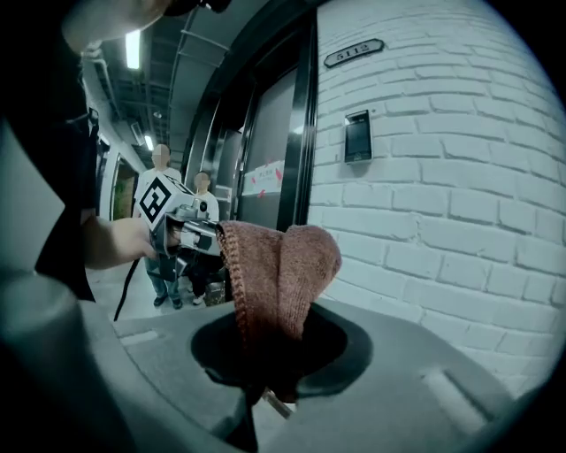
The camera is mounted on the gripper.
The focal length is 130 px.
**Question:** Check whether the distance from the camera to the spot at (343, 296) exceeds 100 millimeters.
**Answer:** yes

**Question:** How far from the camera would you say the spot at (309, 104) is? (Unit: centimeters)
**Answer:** 38.3

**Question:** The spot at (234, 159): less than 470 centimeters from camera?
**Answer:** yes

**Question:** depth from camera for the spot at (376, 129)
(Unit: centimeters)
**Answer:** 26.6

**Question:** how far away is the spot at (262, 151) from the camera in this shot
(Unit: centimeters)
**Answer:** 99.1

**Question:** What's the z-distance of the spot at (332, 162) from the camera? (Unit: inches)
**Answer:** 14.2

